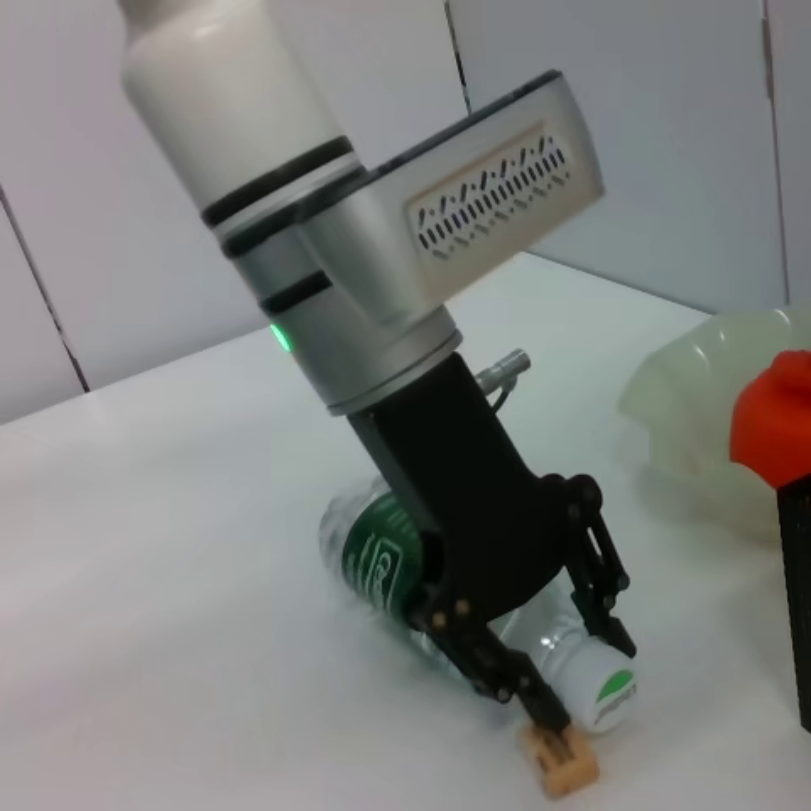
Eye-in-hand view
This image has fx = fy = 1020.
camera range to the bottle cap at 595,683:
39 cm
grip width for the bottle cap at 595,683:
3 cm
